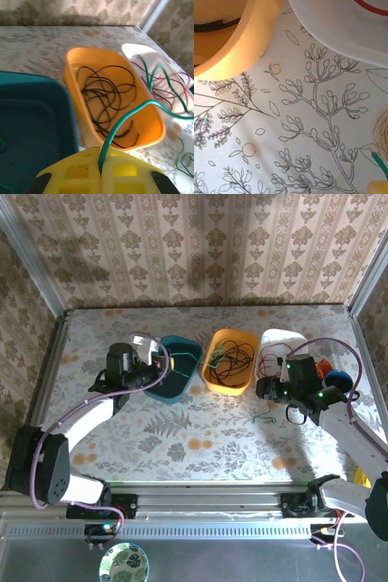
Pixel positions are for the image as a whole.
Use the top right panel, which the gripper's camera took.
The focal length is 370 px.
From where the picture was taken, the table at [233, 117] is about 10 inches away.
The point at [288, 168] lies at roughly 9 inches from the camera.
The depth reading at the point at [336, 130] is 9 inches.
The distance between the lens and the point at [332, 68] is 9 inches.
